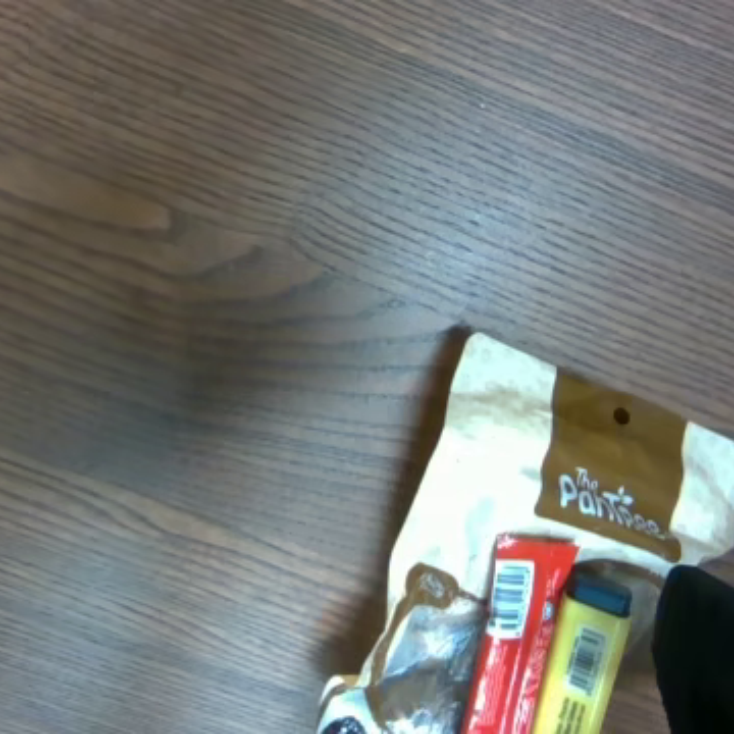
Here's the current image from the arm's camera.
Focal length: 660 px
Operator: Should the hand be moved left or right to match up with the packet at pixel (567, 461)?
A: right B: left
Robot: A
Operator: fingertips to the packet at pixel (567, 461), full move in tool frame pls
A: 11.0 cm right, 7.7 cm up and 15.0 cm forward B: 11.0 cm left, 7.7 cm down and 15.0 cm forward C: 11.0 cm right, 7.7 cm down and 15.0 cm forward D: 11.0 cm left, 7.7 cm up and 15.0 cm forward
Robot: C
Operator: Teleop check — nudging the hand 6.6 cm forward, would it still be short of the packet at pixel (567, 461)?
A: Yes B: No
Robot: A
